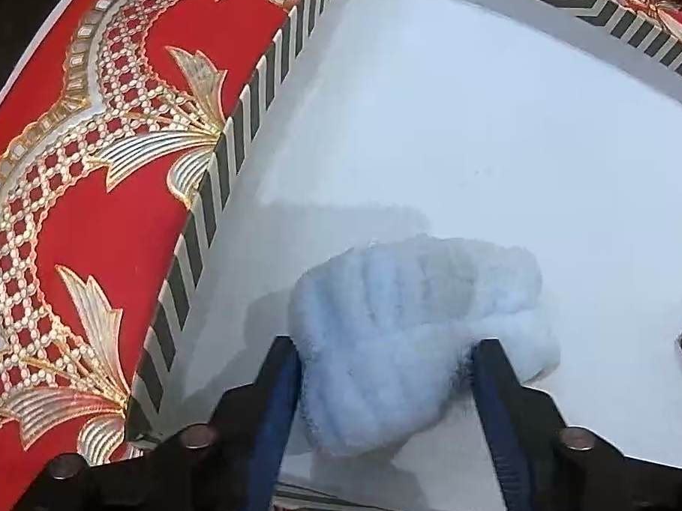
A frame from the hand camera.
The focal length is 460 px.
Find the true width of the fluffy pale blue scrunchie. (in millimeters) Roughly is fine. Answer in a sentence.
The span of the fluffy pale blue scrunchie from edge to edge is 46 millimeters.
